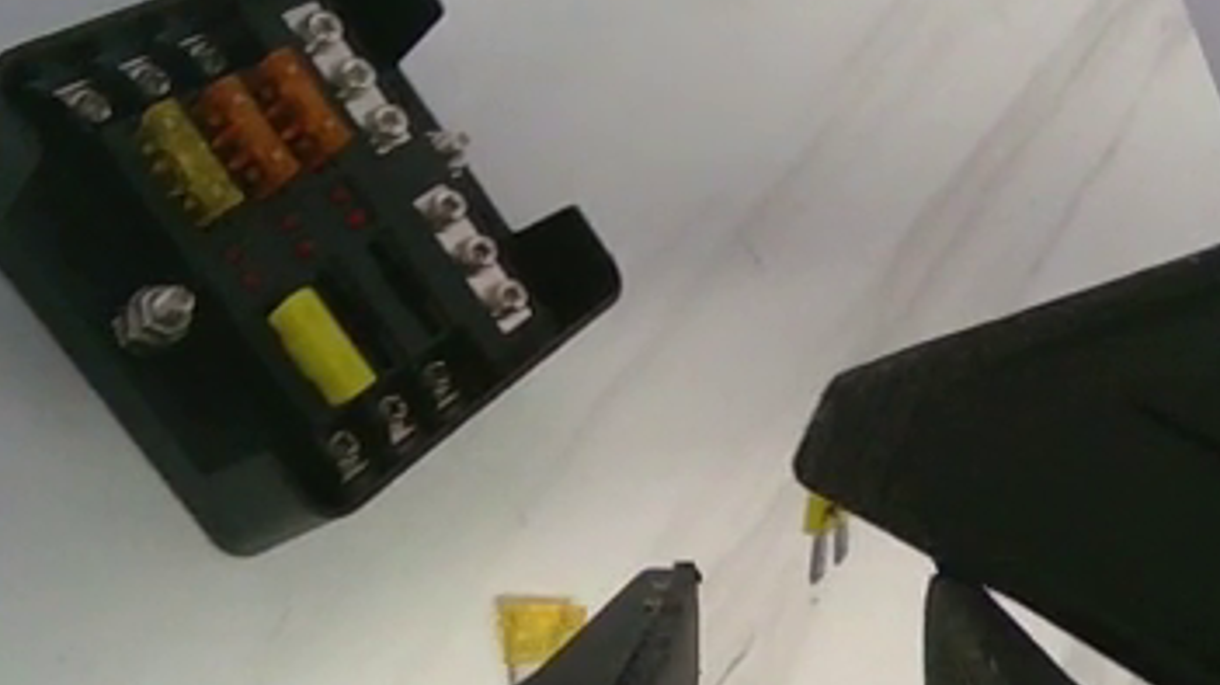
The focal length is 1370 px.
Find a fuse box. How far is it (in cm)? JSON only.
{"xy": [210, 182], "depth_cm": 21.4}
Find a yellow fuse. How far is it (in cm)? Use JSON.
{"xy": [311, 332], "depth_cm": 21.9}
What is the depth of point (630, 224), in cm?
32.3
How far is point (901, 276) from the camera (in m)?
0.397
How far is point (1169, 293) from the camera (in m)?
0.129
